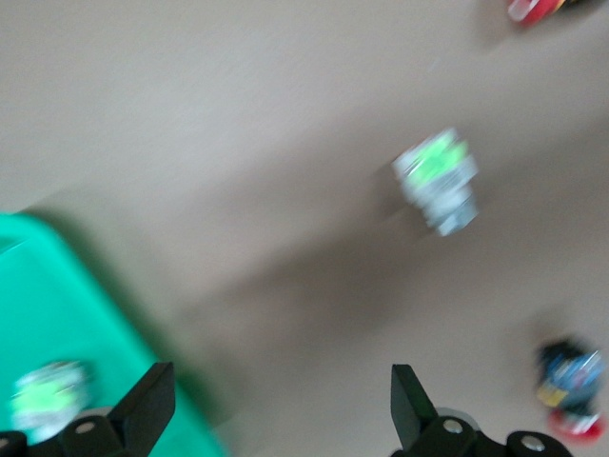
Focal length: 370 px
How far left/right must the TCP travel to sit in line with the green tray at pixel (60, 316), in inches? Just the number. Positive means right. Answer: -6.8
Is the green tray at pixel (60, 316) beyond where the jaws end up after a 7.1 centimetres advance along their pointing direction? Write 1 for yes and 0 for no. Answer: 1
